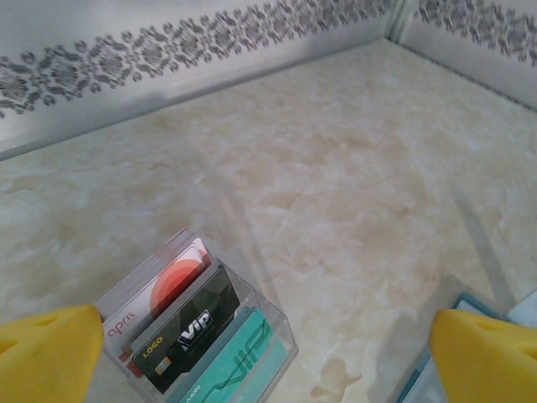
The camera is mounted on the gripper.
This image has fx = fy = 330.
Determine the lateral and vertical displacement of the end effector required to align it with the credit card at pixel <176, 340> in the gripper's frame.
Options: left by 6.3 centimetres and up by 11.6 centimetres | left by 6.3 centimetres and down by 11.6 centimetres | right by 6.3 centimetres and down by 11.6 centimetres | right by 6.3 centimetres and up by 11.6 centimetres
left by 6.3 centimetres and down by 11.6 centimetres
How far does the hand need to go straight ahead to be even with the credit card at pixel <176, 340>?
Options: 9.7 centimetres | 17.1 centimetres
9.7 centimetres
